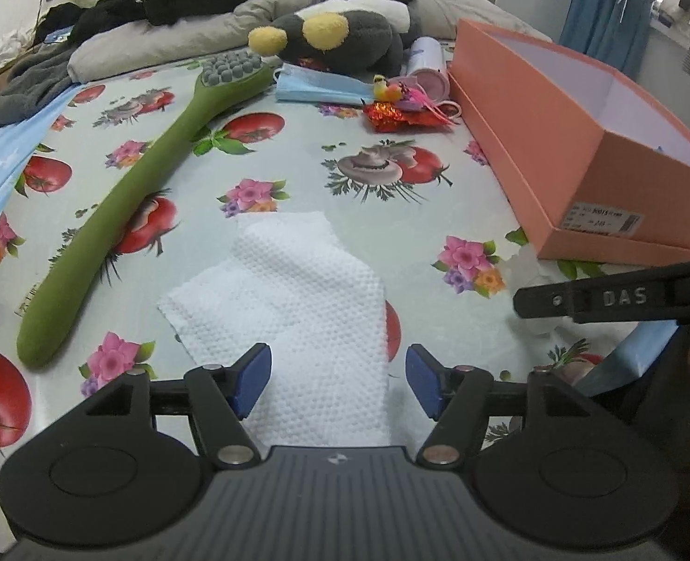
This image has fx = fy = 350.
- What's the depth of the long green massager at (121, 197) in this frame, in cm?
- Its depth is about 24 cm.
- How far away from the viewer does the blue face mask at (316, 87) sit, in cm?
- Somewhere near 38 cm.
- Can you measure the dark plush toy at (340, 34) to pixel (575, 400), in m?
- Just about 0.43 m.
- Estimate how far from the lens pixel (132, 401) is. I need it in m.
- Its depth is about 0.07 m.
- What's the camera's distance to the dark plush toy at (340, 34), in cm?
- Roughly 34 cm from the viewpoint.
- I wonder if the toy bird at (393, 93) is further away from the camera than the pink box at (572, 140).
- Yes
